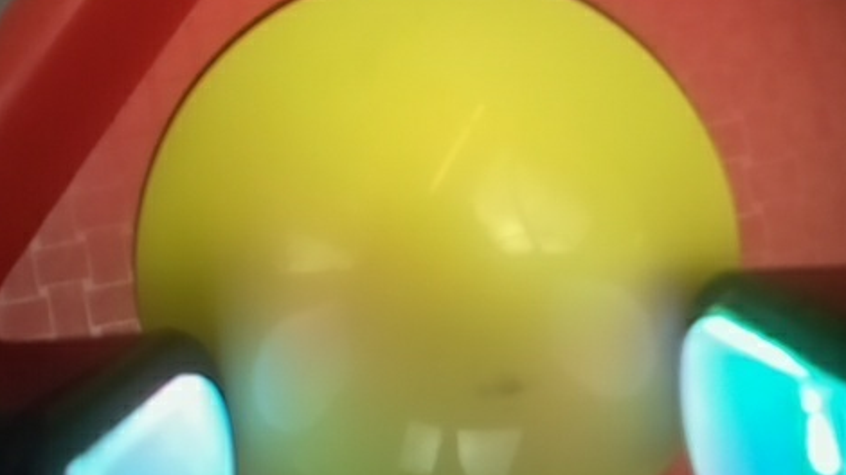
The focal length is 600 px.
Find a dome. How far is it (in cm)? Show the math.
Pixel: (449, 220)
Opposite edges: (228, 386), (700, 119)
Apparent size = sqrt((700 - 228)^2 + (386 - 119)^2) = 542 px
Actual size: about 6.2 cm
Distance = focal length * actual size / apparent size = 600 * 6.2 / 542 = 6.9 cm
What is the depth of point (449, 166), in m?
0.064
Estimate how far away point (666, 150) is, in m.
0.068
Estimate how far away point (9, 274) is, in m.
0.097
